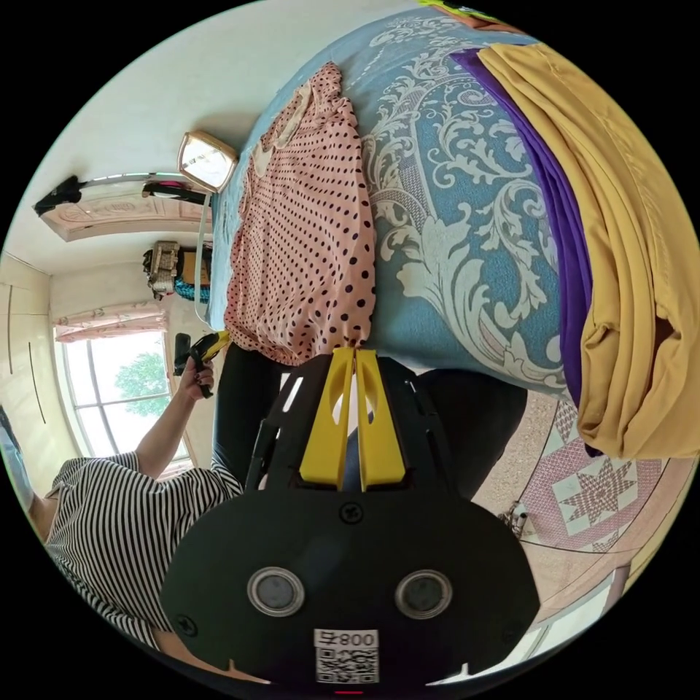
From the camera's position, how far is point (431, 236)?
16.0 centimetres

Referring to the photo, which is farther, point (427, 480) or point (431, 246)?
point (431, 246)

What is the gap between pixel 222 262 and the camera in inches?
35.87

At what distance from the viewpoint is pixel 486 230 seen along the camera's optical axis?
4.87 inches

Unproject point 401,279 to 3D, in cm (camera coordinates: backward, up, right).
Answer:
(-18.9, 7.5, 4.7)

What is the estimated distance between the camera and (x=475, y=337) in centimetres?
14.5

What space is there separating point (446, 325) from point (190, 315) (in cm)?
425.3

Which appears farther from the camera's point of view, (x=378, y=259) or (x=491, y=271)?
(x=378, y=259)

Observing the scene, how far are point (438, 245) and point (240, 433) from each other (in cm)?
64.0

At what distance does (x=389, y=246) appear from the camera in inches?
7.62

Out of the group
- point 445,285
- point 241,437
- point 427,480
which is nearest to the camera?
point 427,480

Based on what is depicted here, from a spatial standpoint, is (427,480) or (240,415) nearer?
(427,480)

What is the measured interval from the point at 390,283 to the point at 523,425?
0.782 m

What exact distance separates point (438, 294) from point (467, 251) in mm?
44

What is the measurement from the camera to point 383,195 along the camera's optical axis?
192 millimetres

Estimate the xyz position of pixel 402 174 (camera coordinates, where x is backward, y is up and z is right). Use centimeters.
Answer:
(-17.0, 20.1, 5.4)

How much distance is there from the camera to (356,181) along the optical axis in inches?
7.52

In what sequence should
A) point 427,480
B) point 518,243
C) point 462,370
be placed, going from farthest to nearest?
point 462,370 > point 518,243 > point 427,480

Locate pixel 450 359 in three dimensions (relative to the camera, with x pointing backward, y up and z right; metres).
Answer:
(-0.177, -0.003, 0.090)

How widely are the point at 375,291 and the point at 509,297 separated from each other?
0.132 meters

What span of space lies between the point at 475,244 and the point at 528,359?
9.9 cm

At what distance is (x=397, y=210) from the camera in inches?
7.14

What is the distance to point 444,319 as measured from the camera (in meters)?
0.162
